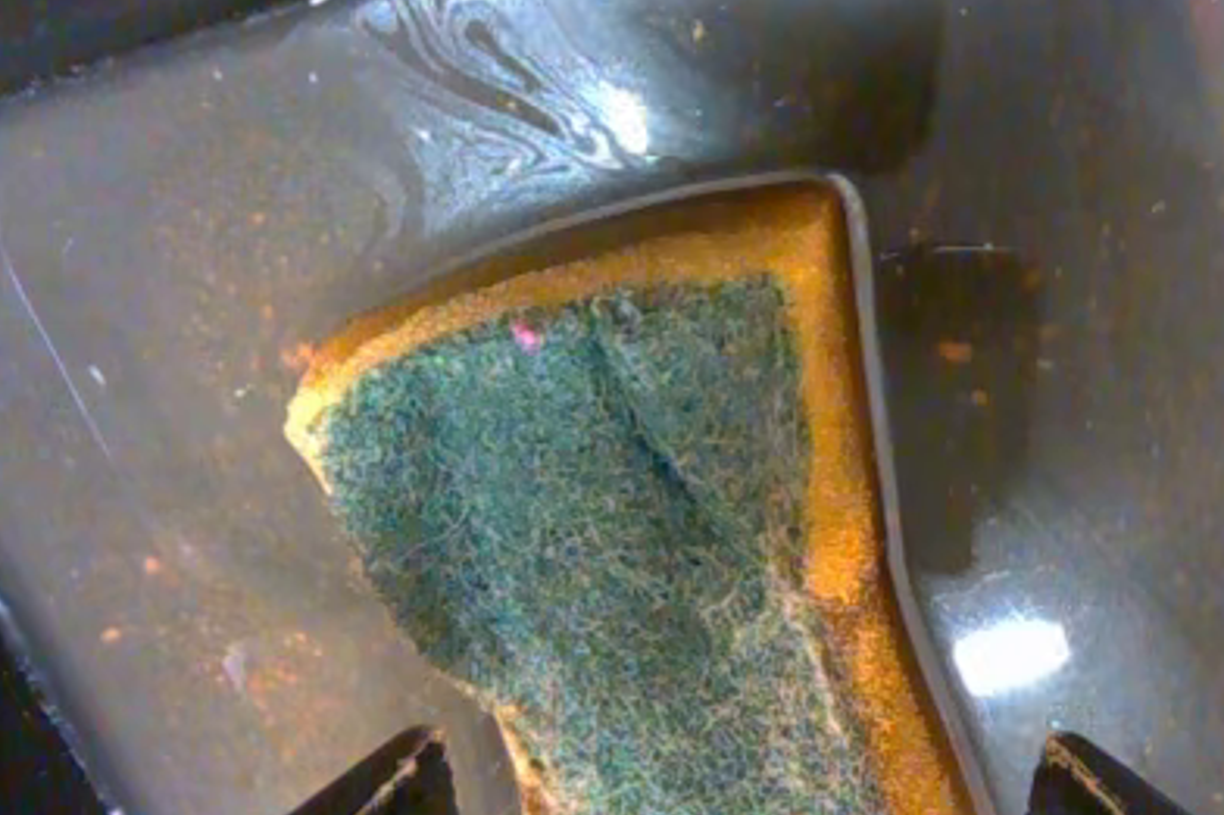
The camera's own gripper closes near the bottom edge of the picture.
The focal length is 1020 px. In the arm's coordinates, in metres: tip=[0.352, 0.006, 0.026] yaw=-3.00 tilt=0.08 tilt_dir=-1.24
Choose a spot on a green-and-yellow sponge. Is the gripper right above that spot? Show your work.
Green-and-yellow sponge: at (654, 576)
Spot straight below the gripper: (736, 765)
Gap right in the picture ≈ -0.007 m
Gap up in the picture ≈ 0.020 m
Picture right, in the arm's axes = (cos(yaw), sin(yaw)) = (cos(-3.00), sin(-3.00)) = (-0.990, -0.141)
Picture up, in the arm's axes = (-sin(yaw), cos(yaw)) = (0.141, -0.990)
Move = gap right × picture right + gap up × picture up = -0.007 × (-0.990, -0.141) + 0.020 × (0.141, -0.990) = (0.010, -0.019) m
New position = tip + move = (0.352, 0.006) + (0.010, -0.019) = (0.362, -0.013) m
Distance to move = √(0.010² + (-0.019)²) = 0.021 m
Lined up (within 0.02 m)? 0.021 ≥ 0.02, so no
